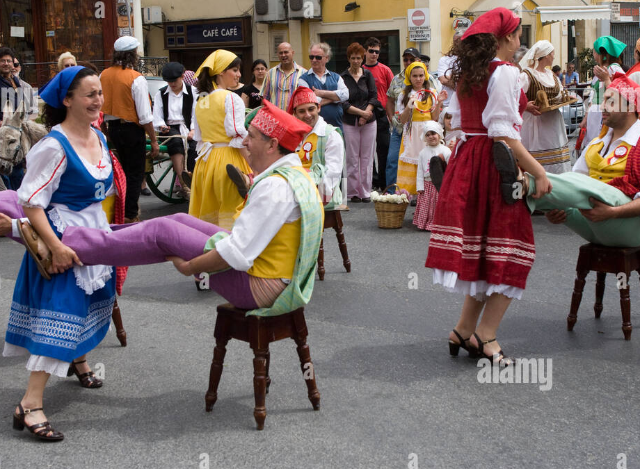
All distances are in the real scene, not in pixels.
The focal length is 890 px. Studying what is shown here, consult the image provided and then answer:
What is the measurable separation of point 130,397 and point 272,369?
85 centimetres

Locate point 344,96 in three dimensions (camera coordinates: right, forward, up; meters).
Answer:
(0.30, 10.93, 1.70)

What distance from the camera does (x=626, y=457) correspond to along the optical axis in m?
4.03

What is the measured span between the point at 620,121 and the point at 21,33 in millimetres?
19487

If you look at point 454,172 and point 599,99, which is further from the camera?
point 599,99

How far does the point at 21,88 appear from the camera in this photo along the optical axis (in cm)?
1029

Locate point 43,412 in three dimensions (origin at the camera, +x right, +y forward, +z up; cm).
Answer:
(-142, 455, -91)

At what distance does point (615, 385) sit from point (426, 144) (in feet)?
16.9

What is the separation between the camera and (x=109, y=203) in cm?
537

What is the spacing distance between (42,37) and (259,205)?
801 inches

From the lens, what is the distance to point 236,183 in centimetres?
494

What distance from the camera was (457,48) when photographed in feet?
16.7

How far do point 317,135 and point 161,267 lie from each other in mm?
2096

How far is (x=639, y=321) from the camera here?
6128mm

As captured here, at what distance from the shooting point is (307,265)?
4.34 meters

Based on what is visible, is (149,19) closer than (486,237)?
No

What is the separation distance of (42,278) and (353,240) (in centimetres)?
511

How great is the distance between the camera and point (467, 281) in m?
5.22

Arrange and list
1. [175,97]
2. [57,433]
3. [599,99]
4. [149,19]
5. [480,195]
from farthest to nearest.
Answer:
1. [149,19]
2. [175,97]
3. [599,99]
4. [480,195]
5. [57,433]

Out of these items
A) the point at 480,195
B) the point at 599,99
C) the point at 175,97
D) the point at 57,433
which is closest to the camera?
the point at 57,433

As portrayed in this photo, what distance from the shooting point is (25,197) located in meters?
4.26

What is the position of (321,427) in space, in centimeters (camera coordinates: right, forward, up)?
(1, 445, -96)

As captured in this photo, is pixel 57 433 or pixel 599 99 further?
pixel 599 99
